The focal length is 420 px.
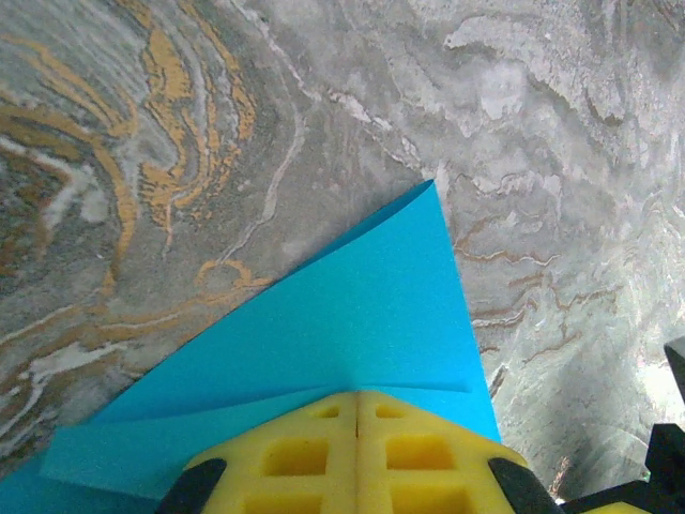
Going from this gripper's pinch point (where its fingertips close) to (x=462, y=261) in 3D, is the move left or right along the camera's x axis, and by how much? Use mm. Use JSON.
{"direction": "right", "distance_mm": 30}

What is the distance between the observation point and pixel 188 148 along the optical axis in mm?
66

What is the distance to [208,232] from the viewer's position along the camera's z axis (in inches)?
2.74

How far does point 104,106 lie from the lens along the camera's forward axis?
0.190 feet

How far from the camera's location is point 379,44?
88 mm

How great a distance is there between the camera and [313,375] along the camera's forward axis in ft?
0.27

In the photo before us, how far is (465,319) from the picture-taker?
10.9 centimetres

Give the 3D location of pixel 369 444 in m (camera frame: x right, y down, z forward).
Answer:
(0.004, 0.030, 0.067)

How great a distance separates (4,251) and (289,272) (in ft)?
0.14

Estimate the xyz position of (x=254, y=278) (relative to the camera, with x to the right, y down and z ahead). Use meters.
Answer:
(-0.017, 0.004, 0.076)

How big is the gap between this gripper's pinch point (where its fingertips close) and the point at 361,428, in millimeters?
21

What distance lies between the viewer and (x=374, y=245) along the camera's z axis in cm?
8.8

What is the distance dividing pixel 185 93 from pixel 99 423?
0.05m

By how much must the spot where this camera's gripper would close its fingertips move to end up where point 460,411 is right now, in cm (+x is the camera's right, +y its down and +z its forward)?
(2.9, 0.6, 1.9)

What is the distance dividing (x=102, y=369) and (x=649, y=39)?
0.24 m

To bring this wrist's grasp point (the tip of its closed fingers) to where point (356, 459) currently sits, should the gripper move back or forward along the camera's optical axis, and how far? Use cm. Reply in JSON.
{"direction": "back", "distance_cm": 3.0}

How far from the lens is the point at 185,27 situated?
0.208 ft

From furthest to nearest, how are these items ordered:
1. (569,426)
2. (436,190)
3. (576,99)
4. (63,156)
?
(569,426) → (576,99) → (436,190) → (63,156)

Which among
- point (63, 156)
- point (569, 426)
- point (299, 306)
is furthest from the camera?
point (569, 426)

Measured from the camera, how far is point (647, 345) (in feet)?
0.79

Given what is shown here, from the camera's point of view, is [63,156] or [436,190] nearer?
[63,156]

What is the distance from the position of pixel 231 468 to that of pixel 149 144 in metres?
0.05

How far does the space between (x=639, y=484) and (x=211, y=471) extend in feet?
0.56

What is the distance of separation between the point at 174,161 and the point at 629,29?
0.19 meters

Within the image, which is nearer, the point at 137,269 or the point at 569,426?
the point at 137,269

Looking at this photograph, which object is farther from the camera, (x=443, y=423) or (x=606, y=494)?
(x=606, y=494)

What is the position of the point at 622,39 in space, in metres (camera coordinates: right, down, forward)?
(0.110, -0.087, 0.166)
